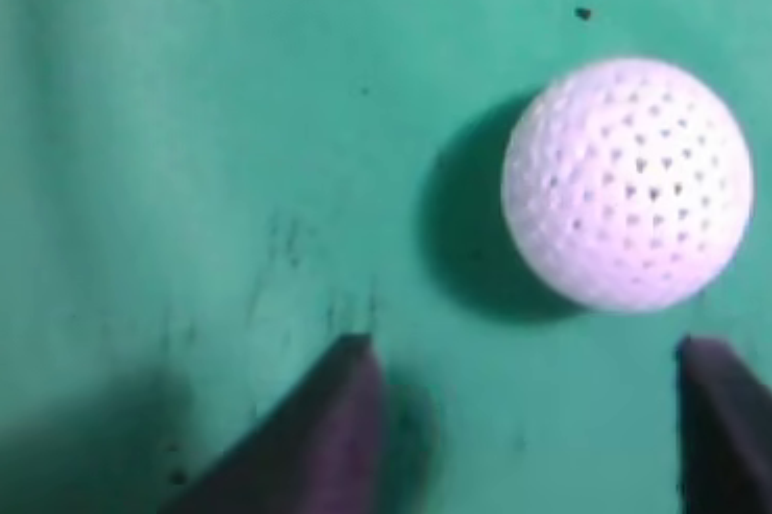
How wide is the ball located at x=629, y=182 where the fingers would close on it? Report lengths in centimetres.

About 3.9 cm

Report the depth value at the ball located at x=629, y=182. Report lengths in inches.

About 5.9 in

